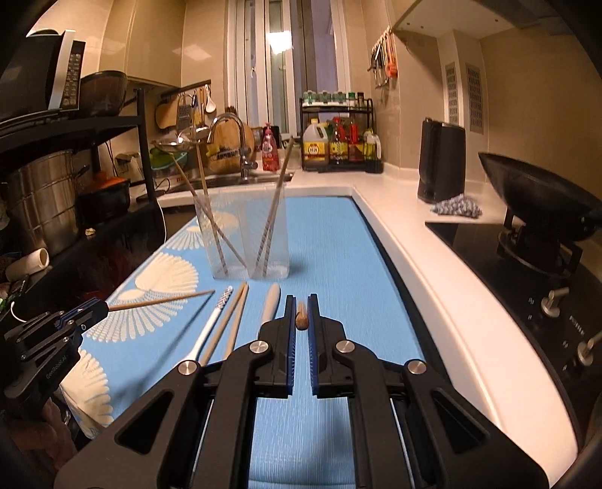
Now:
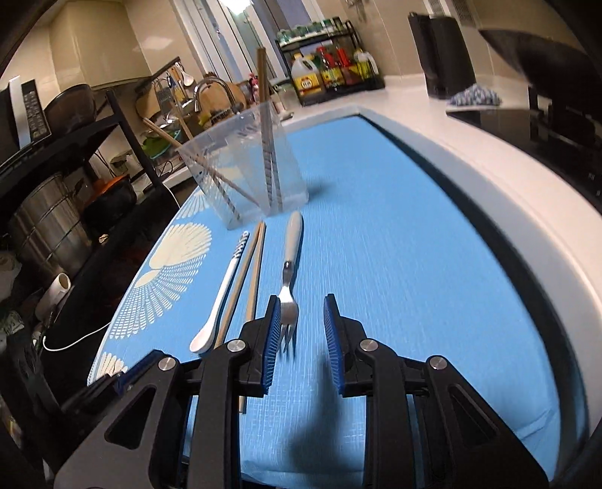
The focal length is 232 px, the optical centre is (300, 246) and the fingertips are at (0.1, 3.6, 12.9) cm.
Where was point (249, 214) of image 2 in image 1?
[235, 270]
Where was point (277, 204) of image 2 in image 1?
[262, 270]
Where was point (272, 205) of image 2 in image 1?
[257, 268]
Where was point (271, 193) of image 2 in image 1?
[259, 260]
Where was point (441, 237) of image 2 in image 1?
[385, 334]
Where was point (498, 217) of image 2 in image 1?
[433, 328]
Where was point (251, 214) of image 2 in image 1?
[237, 271]
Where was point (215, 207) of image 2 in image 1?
[207, 250]
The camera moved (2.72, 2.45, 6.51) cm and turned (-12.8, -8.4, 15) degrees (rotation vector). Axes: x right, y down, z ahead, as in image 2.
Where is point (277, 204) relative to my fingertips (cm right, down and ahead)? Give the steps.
Match in image 1: (262, 270)
Lens distortion: small
Without the rotation = (262, 270) rotated by (12.8, 8.4, -15) degrees = (297, 223)
Disparity in x = 297 - 277 = 20 px
Pixels from centre = 297 - 300 = -3 px
Depth = (focal length · move right - pixels from centre · move ahead) / disparity = (232 · 2.72 - (-3) · 6.51) / 20 = (631.04 - (-19.53)) / 20 = 650.57 / 20 = 32.5 cm
Right of the camera = (x - centre x) · depth / focal length = (277 - 300) · 32.5 / 232 = -3.2 cm
Down from the camera = (y - centre y) · depth / focal length = (204 - 246) · 32.5 / 232 = -5.9 cm
From the fingertips = (right, down, depth) - fingertips = (-3.2, -5.9, 32.5) - (0.1, 3.6, 12.9) = (-3.3, -9.5, 19.6) cm
Between the fingers? no
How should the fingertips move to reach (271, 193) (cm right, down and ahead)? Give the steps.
Match in image 1: (259, 260)
Lens distortion: too large to triangulate
Depth ≈ 31.8 cm
Right of the camera ≈ -4.2 cm
Down from the camera ≈ -7.5 cm
From the fingertips = (right, down, depth) - fingertips = (-4.2, -7.5, 31.8) - (0.1, 3.6, 12.9) = (-4.3, -11.1, 18.9) cm
Between the fingers? no
